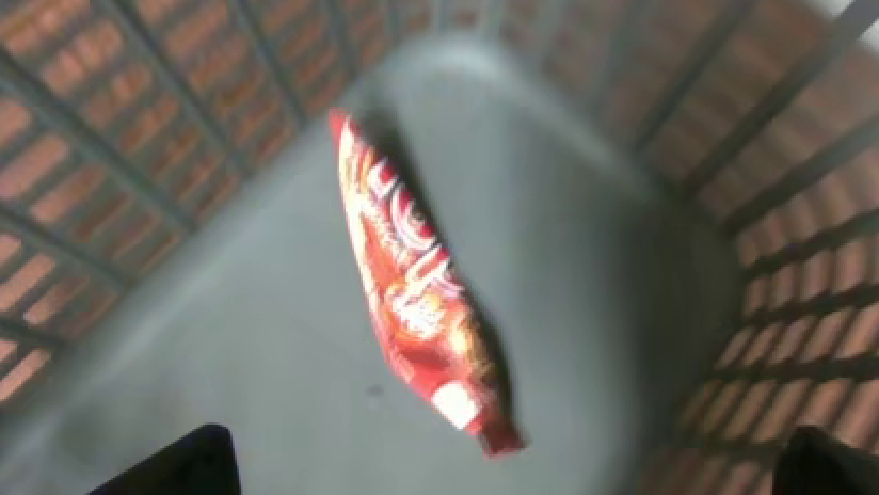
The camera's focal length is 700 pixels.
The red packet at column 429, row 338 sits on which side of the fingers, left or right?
That's left.
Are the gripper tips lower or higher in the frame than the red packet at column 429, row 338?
In the frame, the gripper tips appear lower than the red packet at column 429, row 338.
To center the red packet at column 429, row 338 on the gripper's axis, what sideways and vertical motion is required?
It's 0.034 m to the left and 0.113 m down in the gripper's frame.
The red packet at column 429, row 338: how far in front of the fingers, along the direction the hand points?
0.185 m along the approach axis.
